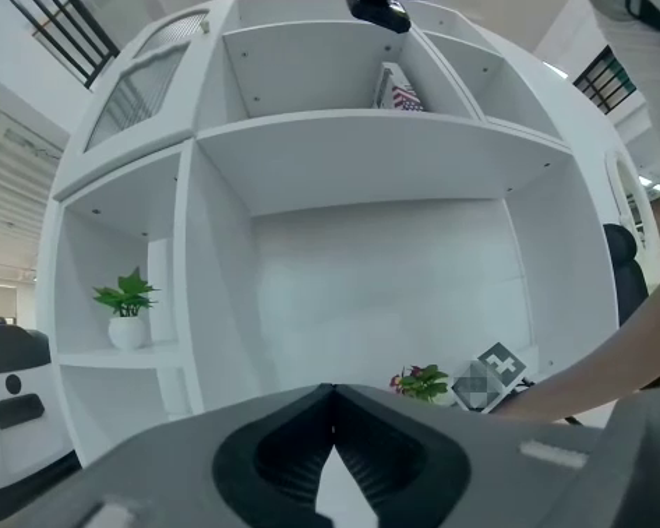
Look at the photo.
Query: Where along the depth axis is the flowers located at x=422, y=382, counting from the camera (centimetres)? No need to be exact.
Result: approx. 33 centimetres
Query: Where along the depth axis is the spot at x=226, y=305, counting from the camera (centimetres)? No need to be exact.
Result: approx. 25 centimetres
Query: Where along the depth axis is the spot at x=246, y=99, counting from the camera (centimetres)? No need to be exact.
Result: approx. 45 centimetres
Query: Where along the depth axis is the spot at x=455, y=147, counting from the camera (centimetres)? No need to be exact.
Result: approx. 30 centimetres
